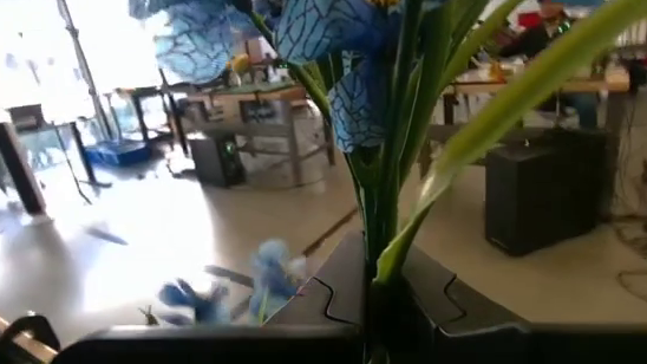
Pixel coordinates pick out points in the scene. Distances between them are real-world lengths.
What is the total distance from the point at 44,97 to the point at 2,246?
1831 millimetres

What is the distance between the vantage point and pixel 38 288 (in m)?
2.405

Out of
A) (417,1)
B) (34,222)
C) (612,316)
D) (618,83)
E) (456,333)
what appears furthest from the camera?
(34,222)

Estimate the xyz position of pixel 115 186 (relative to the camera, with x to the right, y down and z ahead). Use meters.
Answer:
(-2.142, 0.042, 4.038)

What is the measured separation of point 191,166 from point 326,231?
84.59 inches

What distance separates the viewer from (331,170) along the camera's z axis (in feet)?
12.084

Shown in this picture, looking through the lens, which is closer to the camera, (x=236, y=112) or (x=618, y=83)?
(x=618, y=83)

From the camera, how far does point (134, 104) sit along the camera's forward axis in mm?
4675

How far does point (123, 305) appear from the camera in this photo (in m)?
2.126

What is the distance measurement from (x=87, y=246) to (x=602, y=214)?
3473 millimetres

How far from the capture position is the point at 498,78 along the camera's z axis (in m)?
2.324

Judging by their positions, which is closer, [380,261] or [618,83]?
[380,261]

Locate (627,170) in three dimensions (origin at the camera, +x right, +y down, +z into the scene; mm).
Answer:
(2241, -83, 2700)

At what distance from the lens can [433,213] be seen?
2.639 m

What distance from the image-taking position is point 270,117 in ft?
11.338

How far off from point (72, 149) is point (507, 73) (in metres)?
4.219

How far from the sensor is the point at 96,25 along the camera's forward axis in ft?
14.212

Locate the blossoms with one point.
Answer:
[319, 21]
